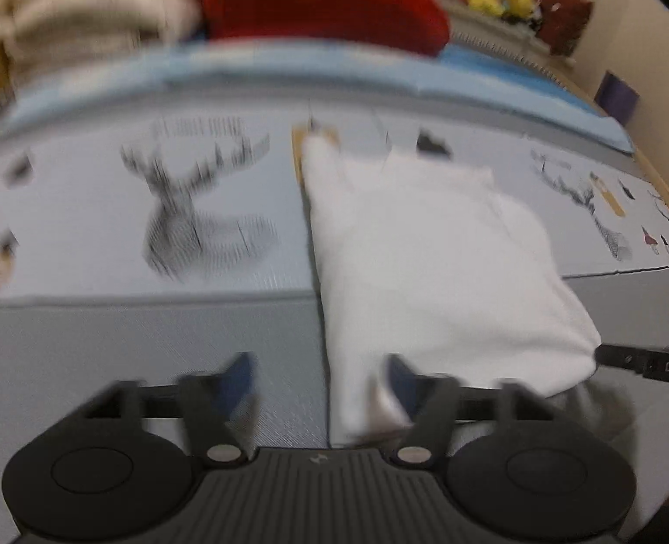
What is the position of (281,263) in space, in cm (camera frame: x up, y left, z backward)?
(0.7, 4.6, -27.6)

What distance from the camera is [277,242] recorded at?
11.40 inches

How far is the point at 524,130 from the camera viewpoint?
1.848 ft

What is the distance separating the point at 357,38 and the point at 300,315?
0.707 metres

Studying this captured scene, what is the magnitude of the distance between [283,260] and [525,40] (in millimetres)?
1602

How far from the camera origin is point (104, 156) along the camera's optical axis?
32.7 cm

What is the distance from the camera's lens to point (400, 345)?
20.0 cm

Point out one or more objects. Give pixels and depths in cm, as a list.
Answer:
- grey printed mat [111, 338]: 21.0 cm
- red cloth [324, 17]: 56.7 cm
- small white garment [437, 261]: 23.8 cm

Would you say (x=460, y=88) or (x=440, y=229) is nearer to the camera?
(x=440, y=229)

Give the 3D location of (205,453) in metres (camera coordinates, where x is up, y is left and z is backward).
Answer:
(-0.039, 0.028, -0.058)

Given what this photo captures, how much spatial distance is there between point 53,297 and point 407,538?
0.326 m

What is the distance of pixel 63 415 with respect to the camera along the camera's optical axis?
0.542 ft

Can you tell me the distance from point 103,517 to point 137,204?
328mm

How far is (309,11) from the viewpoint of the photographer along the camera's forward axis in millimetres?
547

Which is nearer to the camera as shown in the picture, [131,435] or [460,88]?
[131,435]

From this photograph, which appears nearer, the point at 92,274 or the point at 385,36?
the point at 92,274

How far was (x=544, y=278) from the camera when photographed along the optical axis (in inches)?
9.17

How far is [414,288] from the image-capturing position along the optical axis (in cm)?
22.1
